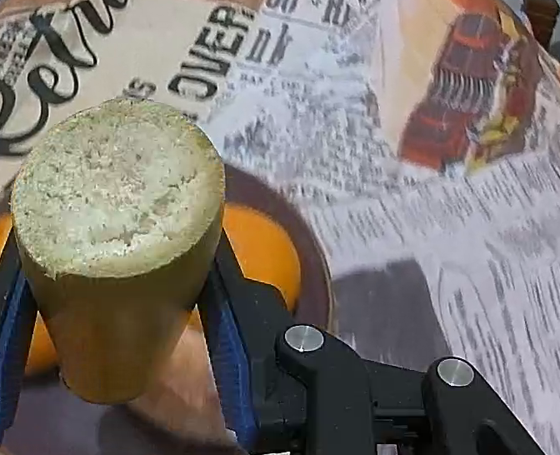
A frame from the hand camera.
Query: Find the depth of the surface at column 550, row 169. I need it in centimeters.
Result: 36.9 centimeters from the camera.
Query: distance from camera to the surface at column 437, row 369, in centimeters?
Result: The camera is 8.4 centimeters from the surface at column 437, row 369.
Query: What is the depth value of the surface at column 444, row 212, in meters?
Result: Depth: 0.323 meters.
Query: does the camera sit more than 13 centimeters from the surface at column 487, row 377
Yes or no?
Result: Yes.
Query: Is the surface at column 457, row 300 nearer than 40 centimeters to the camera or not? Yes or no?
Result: Yes.
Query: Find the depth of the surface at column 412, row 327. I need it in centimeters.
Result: It's roughly 26.3 centimeters from the lens.
